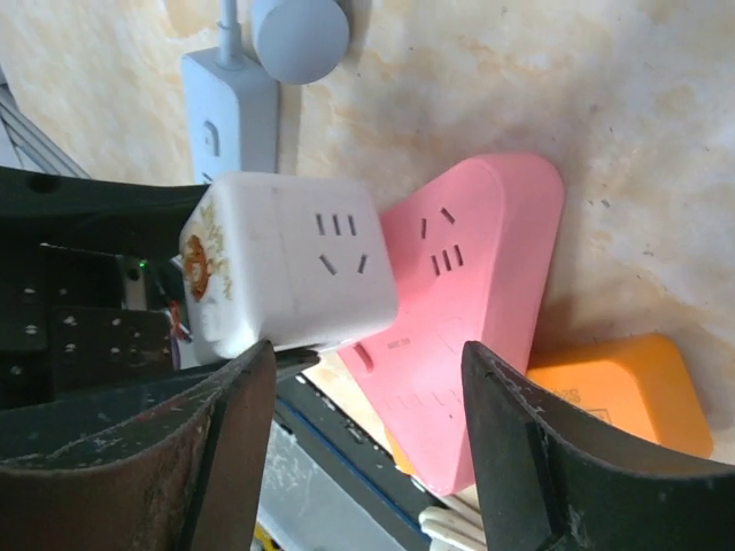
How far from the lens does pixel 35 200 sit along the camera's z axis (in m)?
0.166

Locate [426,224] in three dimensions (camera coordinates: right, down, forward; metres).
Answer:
(0.021, -0.018, 0.176)

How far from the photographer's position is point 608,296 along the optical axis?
0.183 metres

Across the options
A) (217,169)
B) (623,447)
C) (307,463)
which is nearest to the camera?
(623,447)

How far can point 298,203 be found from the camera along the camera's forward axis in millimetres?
158

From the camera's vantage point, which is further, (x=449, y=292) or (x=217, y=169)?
(x=217, y=169)

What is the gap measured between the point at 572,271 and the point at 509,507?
0.115 meters

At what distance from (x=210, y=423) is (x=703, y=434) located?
16.3cm

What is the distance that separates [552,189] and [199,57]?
175 millimetres

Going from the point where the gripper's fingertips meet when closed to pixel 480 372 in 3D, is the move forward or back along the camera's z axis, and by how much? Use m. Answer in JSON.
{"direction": "back", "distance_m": 0.028}

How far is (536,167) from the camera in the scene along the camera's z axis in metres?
0.160

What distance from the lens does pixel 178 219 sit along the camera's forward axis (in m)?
0.187

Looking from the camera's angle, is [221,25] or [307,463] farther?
[307,463]

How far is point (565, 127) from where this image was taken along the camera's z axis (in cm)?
16.0

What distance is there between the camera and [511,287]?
16.4 cm

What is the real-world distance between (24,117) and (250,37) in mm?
452

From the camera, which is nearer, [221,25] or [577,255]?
[577,255]

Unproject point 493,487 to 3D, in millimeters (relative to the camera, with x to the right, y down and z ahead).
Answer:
(28, 47, 108)

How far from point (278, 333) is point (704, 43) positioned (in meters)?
0.138

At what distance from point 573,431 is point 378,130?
0.165 metres

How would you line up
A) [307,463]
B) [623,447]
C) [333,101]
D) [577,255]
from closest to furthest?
[623,447]
[577,255]
[333,101]
[307,463]

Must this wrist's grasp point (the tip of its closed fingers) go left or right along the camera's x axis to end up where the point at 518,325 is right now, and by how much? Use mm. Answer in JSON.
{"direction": "right", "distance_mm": 52}

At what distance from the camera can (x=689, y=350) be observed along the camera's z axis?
17.1cm

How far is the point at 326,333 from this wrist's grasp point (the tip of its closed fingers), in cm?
1.5

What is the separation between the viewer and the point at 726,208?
0.461ft

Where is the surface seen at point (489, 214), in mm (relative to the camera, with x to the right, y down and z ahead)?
(38, -19, 153)

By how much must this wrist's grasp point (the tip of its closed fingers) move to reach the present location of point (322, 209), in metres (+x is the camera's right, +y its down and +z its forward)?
(-0.016, -0.043, 0.013)
